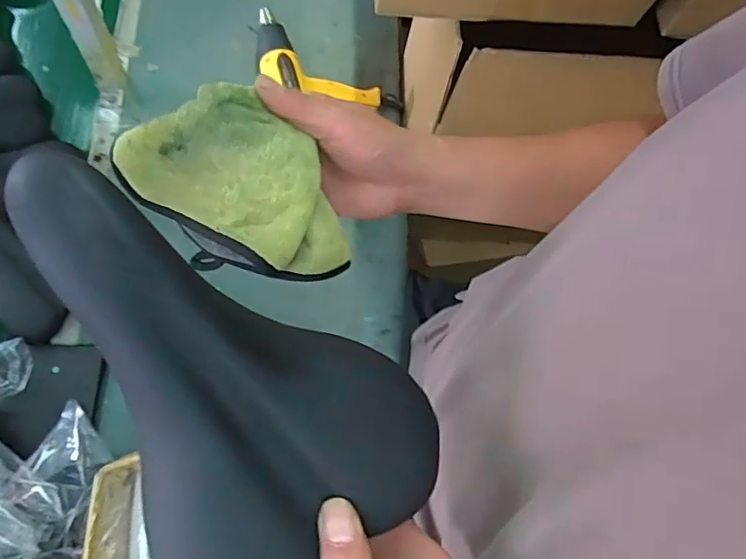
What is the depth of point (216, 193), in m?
0.342
